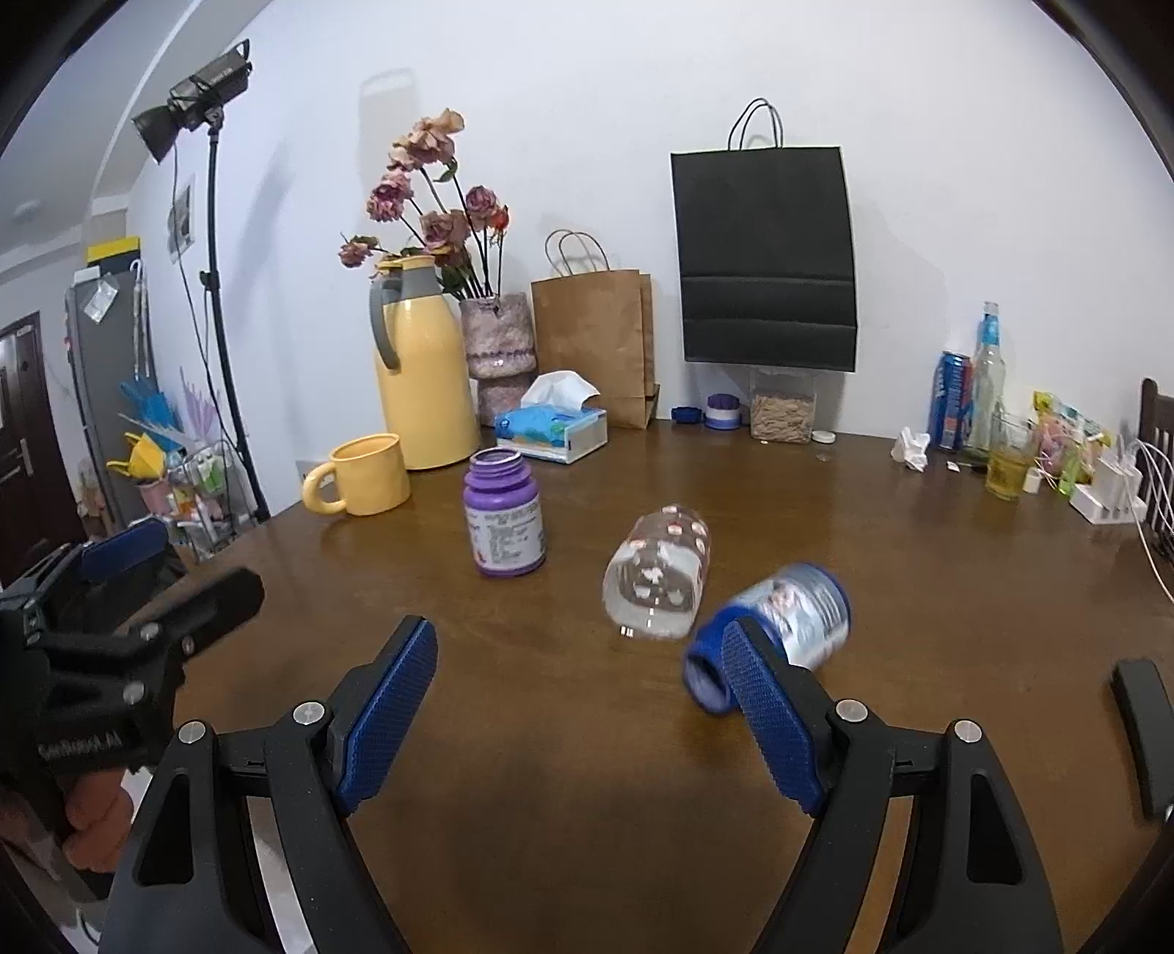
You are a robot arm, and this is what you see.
Query: Which side of the image centre is crowded by the yellow mug, right or left?
Result: Left.
Query: In a horizontally flipped print of this photo, which half, left or right, should you tell a friend to check for the yellow mug?
Result: Right.
